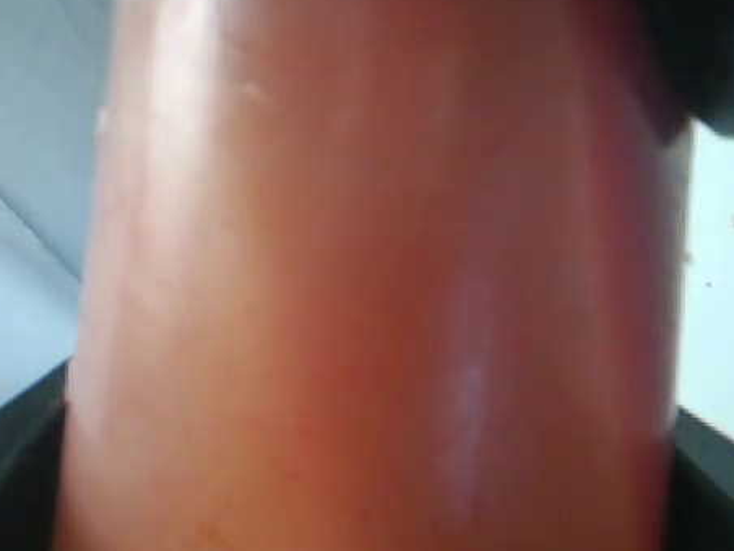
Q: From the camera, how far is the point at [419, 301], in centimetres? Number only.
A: 7
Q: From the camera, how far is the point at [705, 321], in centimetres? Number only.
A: 25
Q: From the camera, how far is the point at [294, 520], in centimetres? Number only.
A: 7
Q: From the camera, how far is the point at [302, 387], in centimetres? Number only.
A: 7
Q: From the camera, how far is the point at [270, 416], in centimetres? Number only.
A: 7
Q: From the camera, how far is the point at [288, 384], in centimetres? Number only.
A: 7
